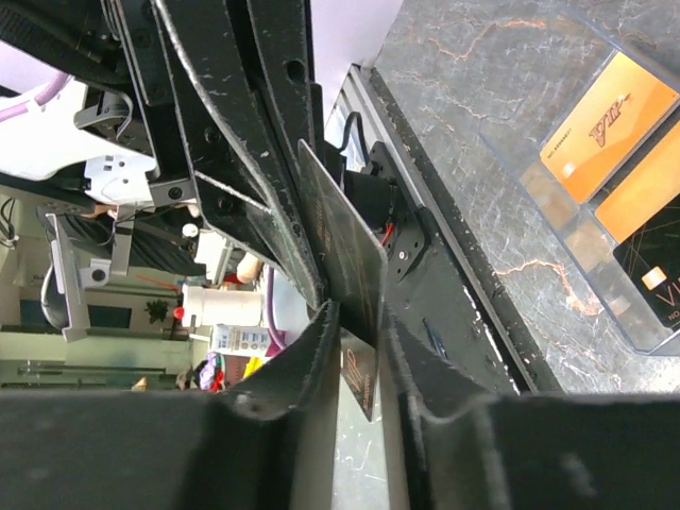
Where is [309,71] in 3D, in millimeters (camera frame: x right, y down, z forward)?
(-11, -67, 168)

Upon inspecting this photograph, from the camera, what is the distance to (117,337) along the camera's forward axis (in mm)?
4424

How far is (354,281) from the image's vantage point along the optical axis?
0.435ft

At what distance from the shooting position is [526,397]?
34mm

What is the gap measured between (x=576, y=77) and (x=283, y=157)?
0.280 m

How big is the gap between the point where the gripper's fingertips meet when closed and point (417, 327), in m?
0.333

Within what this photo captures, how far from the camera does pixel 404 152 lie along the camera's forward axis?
21.74 inches

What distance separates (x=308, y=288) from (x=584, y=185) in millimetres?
226

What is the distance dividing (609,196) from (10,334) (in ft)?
15.255

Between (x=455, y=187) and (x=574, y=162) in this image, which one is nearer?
(x=574, y=162)

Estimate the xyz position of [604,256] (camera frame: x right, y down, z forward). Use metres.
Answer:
(0.174, 0.001, 0.292)

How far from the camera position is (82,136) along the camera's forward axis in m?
0.367

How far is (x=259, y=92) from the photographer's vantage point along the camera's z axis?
16.1 cm

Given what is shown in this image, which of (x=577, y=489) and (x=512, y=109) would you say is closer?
(x=577, y=489)

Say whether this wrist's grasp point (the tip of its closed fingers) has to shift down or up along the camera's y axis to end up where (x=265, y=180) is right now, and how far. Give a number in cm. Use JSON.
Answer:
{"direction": "up", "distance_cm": 4.2}

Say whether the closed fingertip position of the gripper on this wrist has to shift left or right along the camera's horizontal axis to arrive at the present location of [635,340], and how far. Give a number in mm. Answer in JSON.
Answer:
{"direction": "right", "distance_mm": 171}

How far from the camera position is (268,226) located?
0.572 feet

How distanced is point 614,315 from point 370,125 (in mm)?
442

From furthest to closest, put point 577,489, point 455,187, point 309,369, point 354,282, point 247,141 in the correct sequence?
point 455,187
point 247,141
point 354,282
point 309,369
point 577,489

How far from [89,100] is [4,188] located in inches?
8.03

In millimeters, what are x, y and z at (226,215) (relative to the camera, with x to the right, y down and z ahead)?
(-47, -17, 194)

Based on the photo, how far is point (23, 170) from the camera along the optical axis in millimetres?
432

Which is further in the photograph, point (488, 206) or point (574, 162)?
point (488, 206)

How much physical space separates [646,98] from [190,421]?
317 mm

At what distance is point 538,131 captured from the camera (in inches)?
14.16

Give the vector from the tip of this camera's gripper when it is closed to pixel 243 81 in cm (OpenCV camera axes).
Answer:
(-3.9, -7.6, 0.8)

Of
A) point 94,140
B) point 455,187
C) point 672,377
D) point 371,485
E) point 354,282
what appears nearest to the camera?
point 354,282
